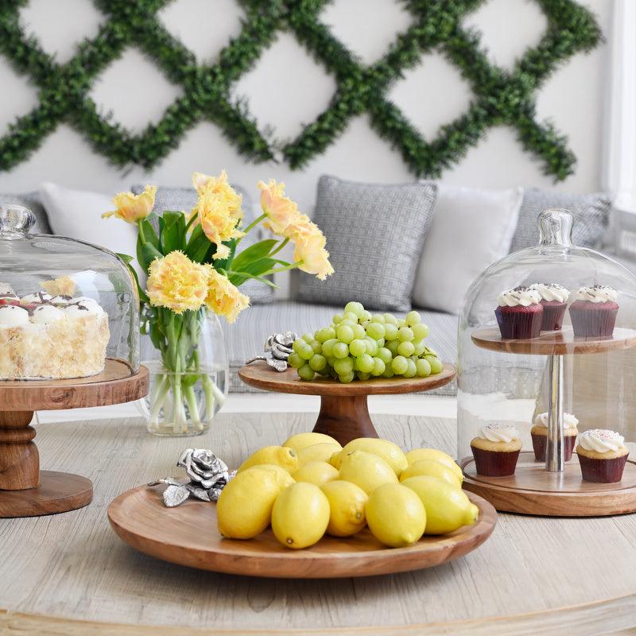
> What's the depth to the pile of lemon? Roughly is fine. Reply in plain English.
5 feet, roughly.
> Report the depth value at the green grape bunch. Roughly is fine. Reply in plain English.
Approximately 7 feet.
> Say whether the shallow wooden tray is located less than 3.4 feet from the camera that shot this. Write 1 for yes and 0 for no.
0
